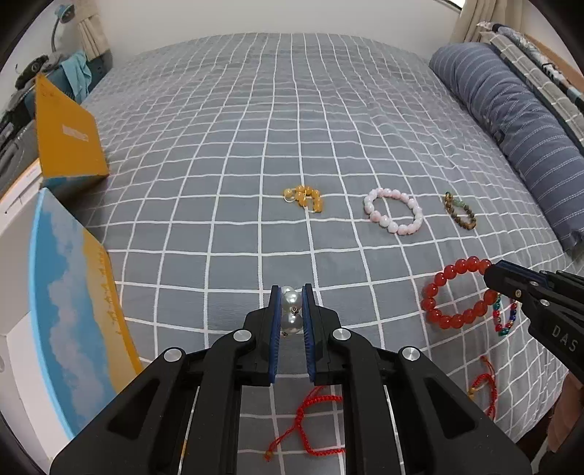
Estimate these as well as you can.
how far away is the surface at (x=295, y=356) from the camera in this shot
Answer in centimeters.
Roughly 16.4 cm.
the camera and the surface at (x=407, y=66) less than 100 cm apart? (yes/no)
yes
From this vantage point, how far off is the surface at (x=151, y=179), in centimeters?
About 26.0 cm from the camera.
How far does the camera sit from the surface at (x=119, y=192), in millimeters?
That's 251 mm.
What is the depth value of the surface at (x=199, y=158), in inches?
Roughly 11.2 in.
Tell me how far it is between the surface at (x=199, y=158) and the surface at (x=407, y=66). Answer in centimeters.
Roughly 85.4 cm in a straight line.
